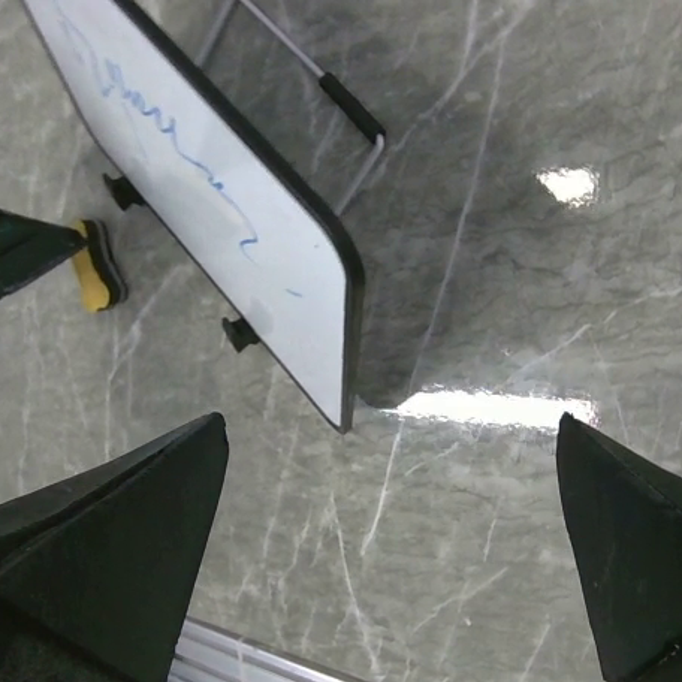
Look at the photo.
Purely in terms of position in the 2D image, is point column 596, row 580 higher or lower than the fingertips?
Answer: Lower.
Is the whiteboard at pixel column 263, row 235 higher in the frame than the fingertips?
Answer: Yes.
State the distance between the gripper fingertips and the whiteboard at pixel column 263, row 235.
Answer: Around 4.9 inches.
